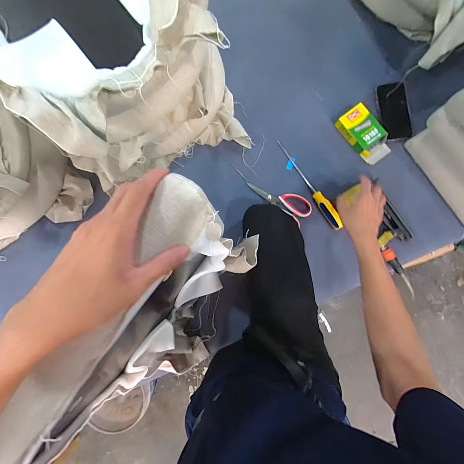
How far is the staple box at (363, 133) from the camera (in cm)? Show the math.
Endpoints: (346, 111), (384, 157)
True span ≈ 16.4 cm
Span in pixels = √((384 − 346)² + (157 − 111)²) = 60 px
Focal length ≈ 240 px
Distance from the camera = focal length × true span / span in pixels = 240 × 16.4 / 60 = 65.6 cm
